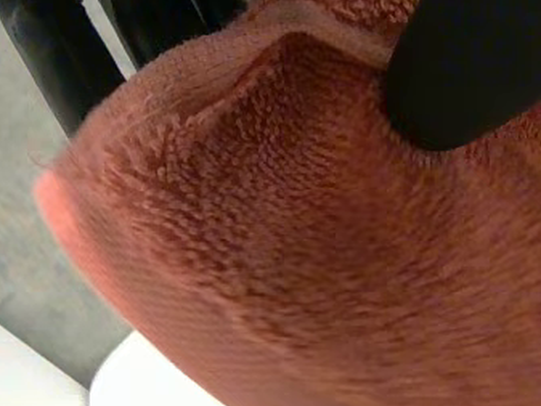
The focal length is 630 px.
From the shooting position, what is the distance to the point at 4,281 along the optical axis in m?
0.722

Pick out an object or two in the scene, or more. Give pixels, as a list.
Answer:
- towel [413,310]

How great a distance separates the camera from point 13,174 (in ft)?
2.268

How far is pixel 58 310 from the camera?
752 mm

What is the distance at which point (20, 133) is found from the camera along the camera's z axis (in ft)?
2.236

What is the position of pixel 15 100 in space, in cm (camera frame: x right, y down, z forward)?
(-27.1, -11.0, 67.0)

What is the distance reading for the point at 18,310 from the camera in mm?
737

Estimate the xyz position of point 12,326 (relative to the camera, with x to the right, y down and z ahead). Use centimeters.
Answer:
(-29.7, 14.1, 73.7)

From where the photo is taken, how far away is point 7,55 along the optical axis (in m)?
0.655

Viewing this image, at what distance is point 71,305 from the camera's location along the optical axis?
0.755 metres

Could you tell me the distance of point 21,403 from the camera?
0.630 m
